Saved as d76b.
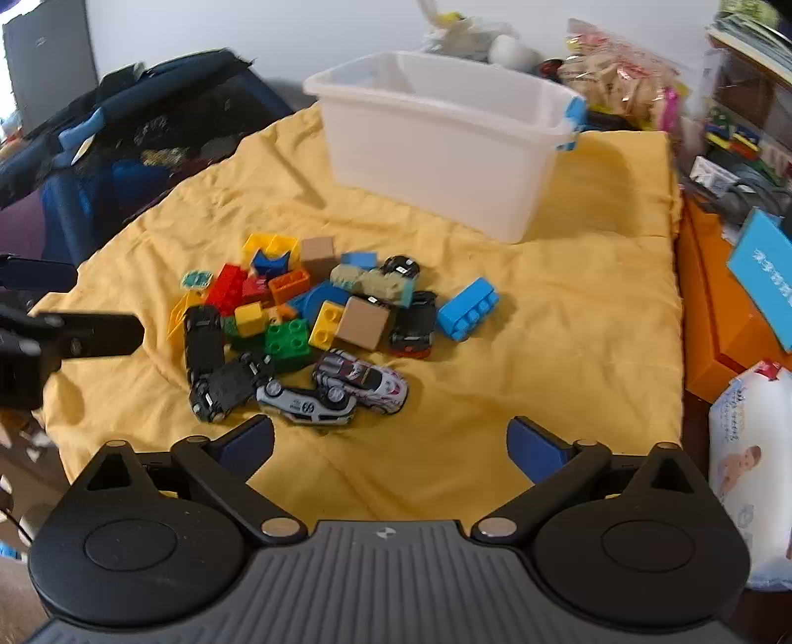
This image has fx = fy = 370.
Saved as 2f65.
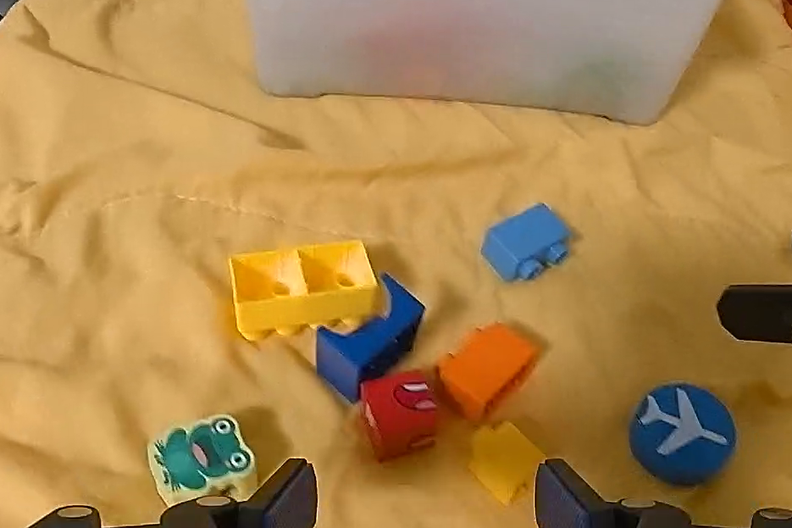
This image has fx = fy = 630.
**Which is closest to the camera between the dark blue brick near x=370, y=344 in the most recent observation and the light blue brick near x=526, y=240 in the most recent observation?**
The dark blue brick.

